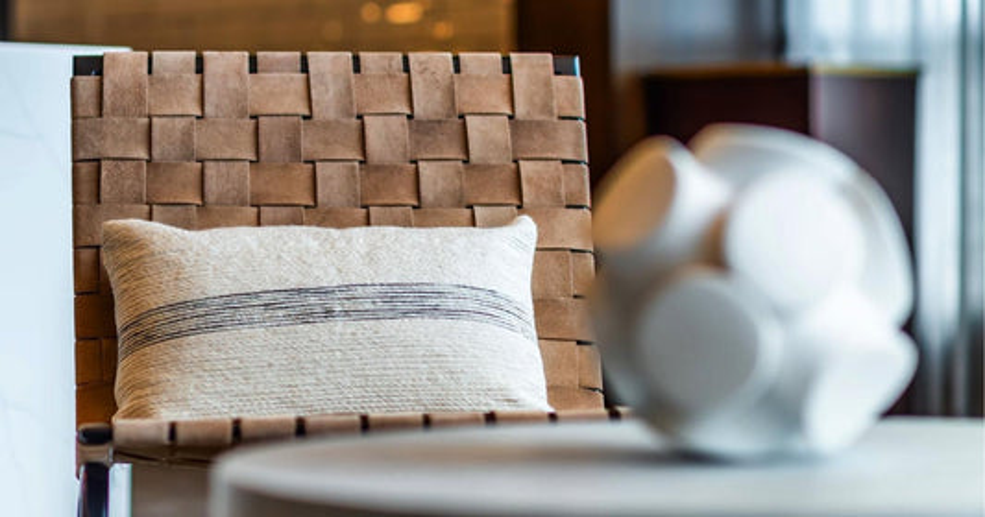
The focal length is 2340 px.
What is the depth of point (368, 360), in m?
2.640
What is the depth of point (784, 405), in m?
1.772
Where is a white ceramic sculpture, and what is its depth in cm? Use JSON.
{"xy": [753, 294], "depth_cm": 175.3}
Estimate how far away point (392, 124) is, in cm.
302.4
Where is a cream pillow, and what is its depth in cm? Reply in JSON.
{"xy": [322, 318], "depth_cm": 267.8}
